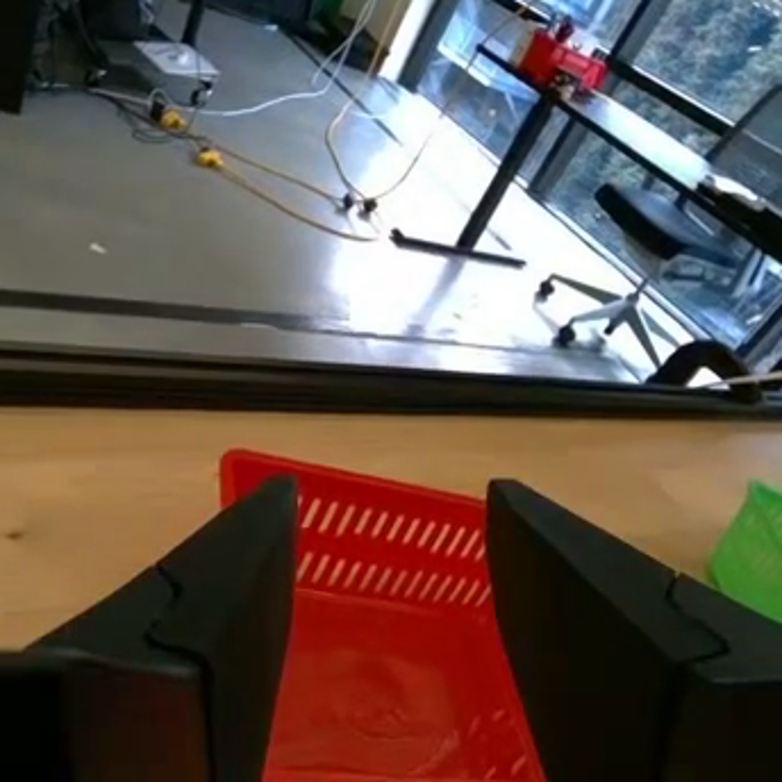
Looking down the gripper's axis, the fingertips are behind the red basket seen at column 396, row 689 by 12.4 centimeters.
In the eye-in-hand camera, the up/down gap between the gripper's aim and the red basket is 14.9 centimeters down.
To bring the tool in line with the red basket, nudge it right.
